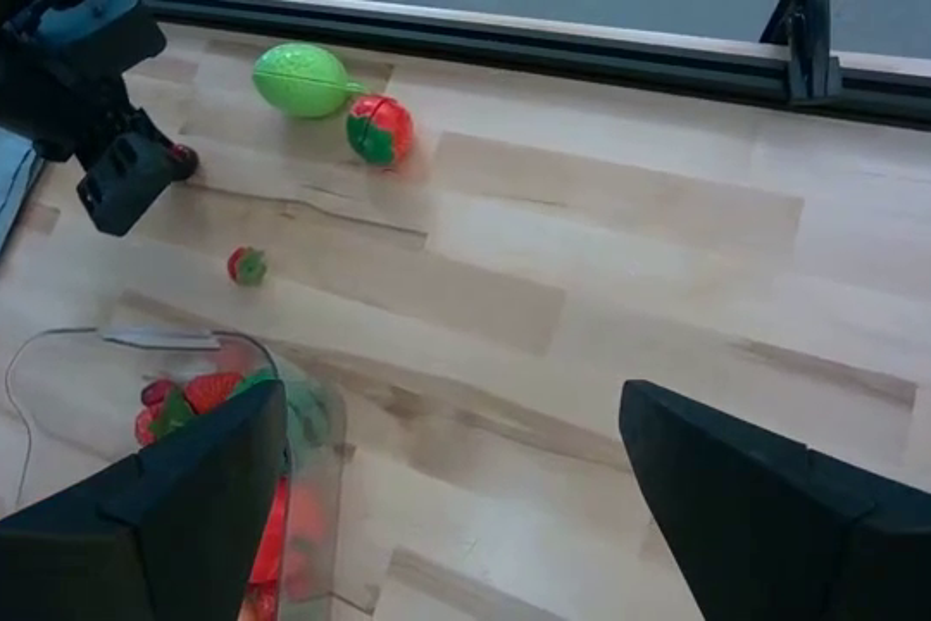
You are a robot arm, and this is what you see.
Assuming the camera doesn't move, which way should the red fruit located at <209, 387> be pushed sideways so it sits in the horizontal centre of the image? right
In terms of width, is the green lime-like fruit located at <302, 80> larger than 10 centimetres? no
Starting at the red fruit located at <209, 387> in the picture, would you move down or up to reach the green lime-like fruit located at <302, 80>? up
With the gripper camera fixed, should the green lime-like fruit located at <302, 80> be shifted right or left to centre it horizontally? right
